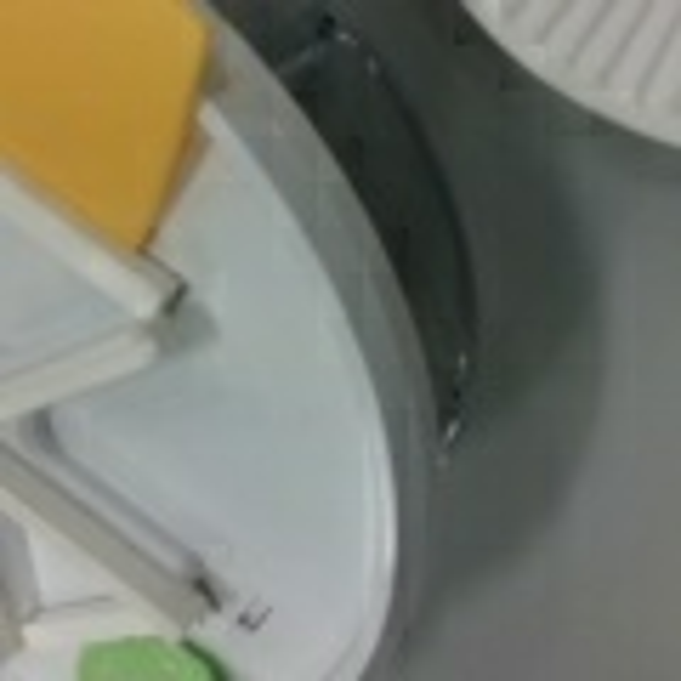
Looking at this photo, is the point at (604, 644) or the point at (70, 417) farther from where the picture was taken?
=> The point at (604, 644)
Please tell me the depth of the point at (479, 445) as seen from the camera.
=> 296mm
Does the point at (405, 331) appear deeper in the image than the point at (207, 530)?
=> No
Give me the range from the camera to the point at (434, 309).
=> 272mm
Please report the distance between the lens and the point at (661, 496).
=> 275mm
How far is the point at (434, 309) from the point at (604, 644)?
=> 138mm
